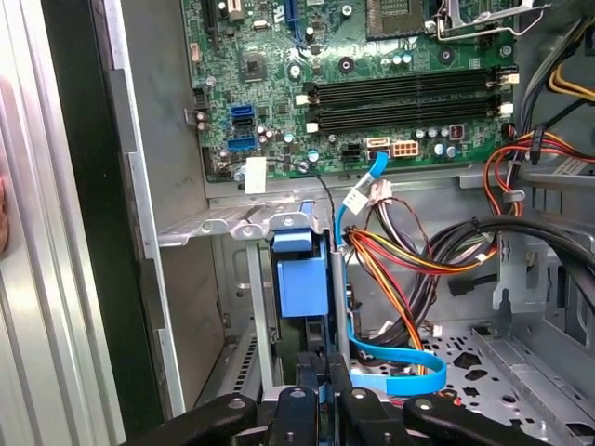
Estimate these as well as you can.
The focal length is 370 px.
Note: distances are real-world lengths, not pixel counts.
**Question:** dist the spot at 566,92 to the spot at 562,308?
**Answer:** Best guess: 6.9 in.

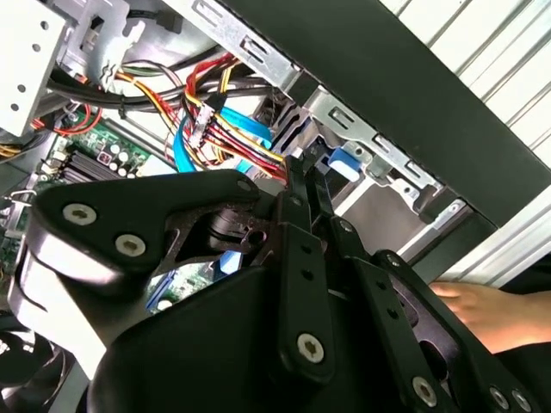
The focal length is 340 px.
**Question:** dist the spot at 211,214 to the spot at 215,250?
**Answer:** Best guess: 0.6 in.

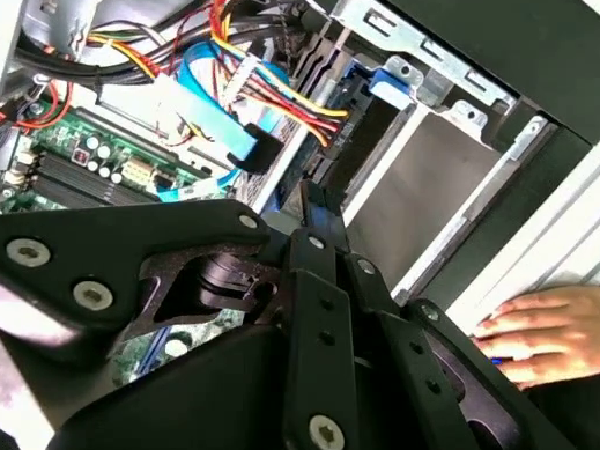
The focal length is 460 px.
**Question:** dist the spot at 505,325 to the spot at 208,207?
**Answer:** Best guess: 15.9 in.

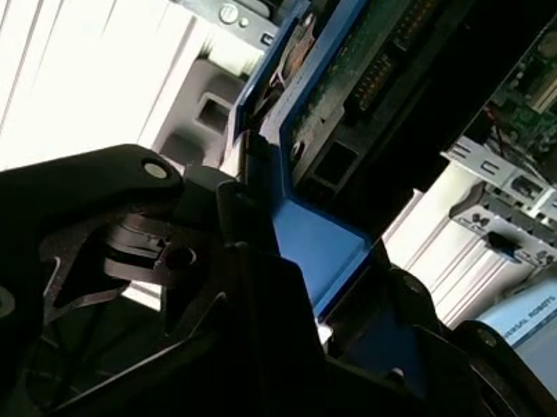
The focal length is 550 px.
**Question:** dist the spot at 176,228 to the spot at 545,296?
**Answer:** Best guess: 20.8 in.

